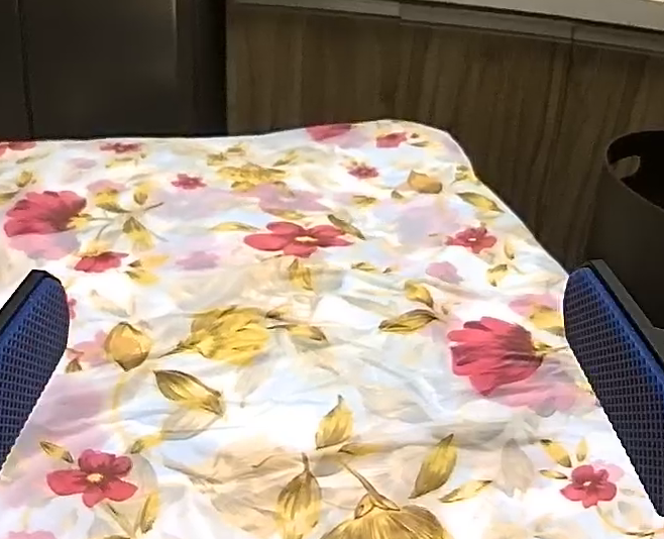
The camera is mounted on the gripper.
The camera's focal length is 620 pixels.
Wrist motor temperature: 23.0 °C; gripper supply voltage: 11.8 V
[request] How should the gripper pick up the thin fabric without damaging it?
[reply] Pinch a loose fold or edge gently and lift slowly so it doesn't snag or tear.
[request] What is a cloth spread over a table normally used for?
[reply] Covering and protecting the surface
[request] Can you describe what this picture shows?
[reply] A flat surface covered with a white cloth printed with red, pink and yellow flowers sits between two blue gripper fingers, with wood-grain panels and a dark container behind it.
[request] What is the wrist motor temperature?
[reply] 23.0 °C
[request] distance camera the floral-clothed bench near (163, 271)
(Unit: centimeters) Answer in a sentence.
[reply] In camera coordinates, the floral-clothed bench near (163, 271) has a depth of 43.0 cm.
